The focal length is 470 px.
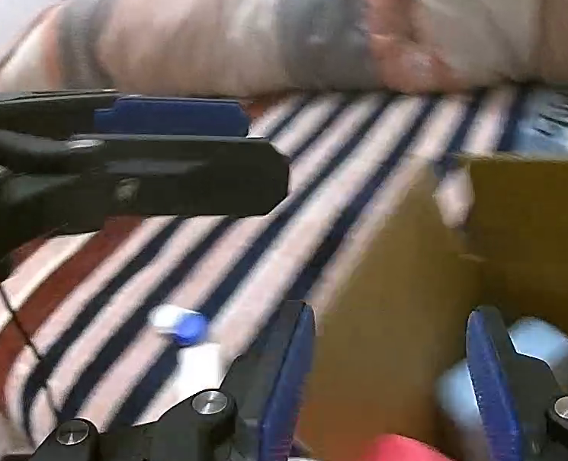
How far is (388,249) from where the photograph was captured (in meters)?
0.194

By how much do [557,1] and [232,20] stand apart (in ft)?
1.647

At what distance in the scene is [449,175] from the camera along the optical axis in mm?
499

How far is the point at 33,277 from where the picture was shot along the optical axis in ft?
1.844

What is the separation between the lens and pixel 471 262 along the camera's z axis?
246 mm

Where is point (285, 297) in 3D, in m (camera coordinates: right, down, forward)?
(0.000, 0.061, 0.426)

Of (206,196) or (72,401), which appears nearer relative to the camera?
(206,196)

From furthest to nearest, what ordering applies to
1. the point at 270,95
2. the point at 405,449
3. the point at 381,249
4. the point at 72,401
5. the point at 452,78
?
the point at 270,95 → the point at 452,78 → the point at 72,401 → the point at 381,249 → the point at 405,449

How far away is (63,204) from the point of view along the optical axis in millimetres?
88

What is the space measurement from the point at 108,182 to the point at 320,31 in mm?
642

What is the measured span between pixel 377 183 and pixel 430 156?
0.078 meters

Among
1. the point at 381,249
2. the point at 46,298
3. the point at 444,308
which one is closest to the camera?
the point at 381,249

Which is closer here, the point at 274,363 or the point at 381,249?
the point at 274,363

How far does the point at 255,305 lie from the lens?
428mm

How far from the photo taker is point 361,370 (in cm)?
17.9

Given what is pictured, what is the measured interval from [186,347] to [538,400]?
1.207 ft

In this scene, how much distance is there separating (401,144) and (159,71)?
0.489 meters

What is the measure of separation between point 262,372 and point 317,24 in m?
0.665

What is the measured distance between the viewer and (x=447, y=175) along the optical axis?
1.642ft

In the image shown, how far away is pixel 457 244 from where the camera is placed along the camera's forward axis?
236mm

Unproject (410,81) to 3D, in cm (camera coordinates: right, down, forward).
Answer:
(18.5, -22.3, 65.8)

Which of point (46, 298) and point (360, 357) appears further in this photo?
point (46, 298)

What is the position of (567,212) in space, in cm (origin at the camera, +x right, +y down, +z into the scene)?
(13.5, -0.7, 19.5)
